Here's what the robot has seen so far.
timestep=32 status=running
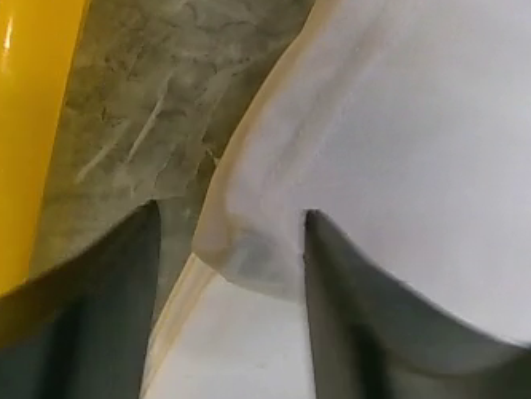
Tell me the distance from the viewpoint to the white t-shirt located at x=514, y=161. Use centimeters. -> The z-distance from the camera to the white t-shirt located at x=514, y=161 is 18.4 cm.
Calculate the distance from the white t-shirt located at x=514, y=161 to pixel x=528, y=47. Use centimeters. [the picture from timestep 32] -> The estimated distance from pixel x=528, y=47 to the white t-shirt located at x=514, y=161 is 3.5 cm.
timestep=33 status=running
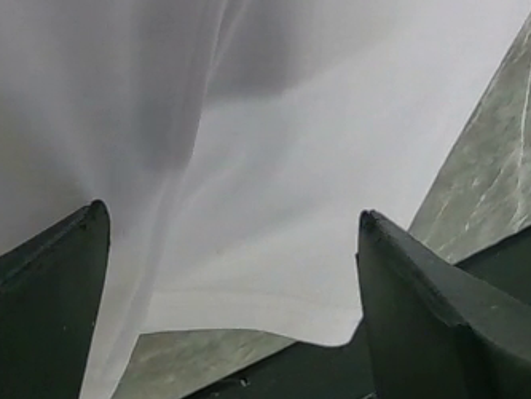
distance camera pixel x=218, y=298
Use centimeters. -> The z-distance from the camera to pixel x=218, y=298 is 23.4 cm.
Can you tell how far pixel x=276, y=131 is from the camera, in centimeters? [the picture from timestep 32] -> Relative to the camera, pixel x=276, y=131 sits at a depth of 16.6 cm.
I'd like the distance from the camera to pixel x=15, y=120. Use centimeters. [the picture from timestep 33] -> The depth of pixel x=15, y=120 is 15.2 cm.
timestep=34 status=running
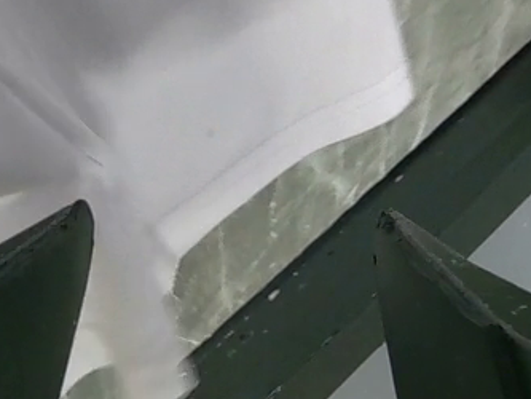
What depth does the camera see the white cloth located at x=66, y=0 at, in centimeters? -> The estimated depth of the white cloth located at x=66, y=0 from the camera is 15.3 cm.
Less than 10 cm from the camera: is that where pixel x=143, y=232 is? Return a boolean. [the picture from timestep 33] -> False
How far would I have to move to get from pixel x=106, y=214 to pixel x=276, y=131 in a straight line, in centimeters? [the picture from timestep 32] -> The 3D distance between pixel x=106, y=214 and pixel x=276, y=131 comes to 5.5 cm.
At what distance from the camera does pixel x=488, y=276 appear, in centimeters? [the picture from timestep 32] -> The scene depth at pixel x=488, y=276 is 20.6 cm.
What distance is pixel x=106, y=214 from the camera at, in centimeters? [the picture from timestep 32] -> The camera sees pixel x=106, y=214 at a depth of 17.9 cm.
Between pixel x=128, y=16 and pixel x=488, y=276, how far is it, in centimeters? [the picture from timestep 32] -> The straight-line distance between pixel x=488, y=276 and pixel x=128, y=16 is 13.9 cm.
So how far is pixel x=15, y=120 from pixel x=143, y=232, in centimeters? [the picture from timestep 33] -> In the real scene, pixel x=15, y=120 and pixel x=143, y=232 are separated by 5.8 cm, point to point.
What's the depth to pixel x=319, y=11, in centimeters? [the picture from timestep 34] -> Pixel x=319, y=11 is at a depth of 20.6 cm.
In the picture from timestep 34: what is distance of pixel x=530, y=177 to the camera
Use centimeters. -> Pixel x=530, y=177 has a depth from the camera of 37.5 cm.
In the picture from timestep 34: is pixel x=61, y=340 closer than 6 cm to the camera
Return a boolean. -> False
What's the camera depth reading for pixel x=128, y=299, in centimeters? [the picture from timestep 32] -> In camera coordinates, pixel x=128, y=299 has a depth of 11.1 cm.
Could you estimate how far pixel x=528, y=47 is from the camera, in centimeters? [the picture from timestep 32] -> The estimated depth of pixel x=528, y=47 from the camera is 16.5 cm.
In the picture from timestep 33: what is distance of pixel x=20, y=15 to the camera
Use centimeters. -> Relative to the camera, pixel x=20, y=15 sits at a depth of 13.7 cm.
